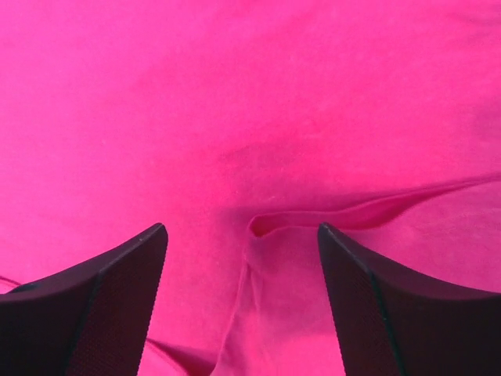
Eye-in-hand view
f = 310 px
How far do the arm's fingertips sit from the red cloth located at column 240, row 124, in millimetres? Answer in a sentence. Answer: The red cloth located at column 240, row 124 is located 69 mm from the end effector's fingertips.
